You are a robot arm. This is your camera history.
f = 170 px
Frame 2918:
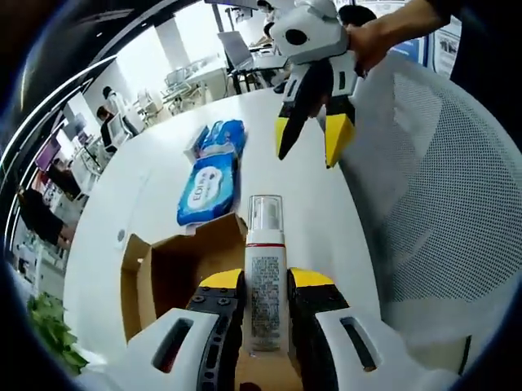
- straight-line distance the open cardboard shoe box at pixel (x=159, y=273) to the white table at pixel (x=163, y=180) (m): 0.34
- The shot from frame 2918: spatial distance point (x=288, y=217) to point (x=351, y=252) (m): 0.13
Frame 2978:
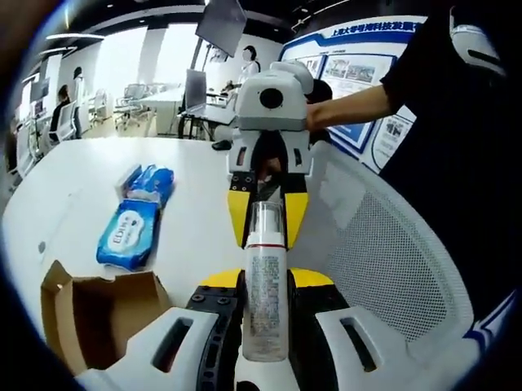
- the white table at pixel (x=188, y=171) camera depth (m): 0.54
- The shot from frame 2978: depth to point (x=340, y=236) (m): 0.27
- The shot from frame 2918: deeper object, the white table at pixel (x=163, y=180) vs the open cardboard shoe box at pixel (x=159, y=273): white table
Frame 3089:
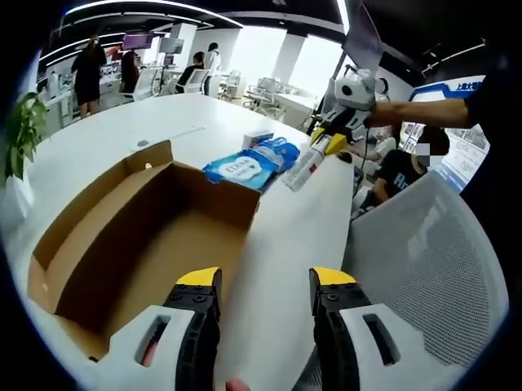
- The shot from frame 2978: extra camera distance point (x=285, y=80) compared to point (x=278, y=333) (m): 0.06
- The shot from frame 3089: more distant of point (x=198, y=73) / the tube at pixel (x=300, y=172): point (x=198, y=73)
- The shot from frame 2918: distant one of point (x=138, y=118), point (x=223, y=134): point (x=138, y=118)
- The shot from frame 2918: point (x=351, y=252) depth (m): 0.24
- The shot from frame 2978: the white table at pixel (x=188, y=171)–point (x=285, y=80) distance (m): 0.49
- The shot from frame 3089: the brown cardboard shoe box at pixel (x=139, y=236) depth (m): 0.19
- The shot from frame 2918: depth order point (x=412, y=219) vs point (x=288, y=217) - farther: point (x=288, y=217)
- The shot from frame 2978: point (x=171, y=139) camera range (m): 0.70
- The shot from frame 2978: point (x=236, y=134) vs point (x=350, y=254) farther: point (x=350, y=254)
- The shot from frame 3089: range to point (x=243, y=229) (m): 0.29
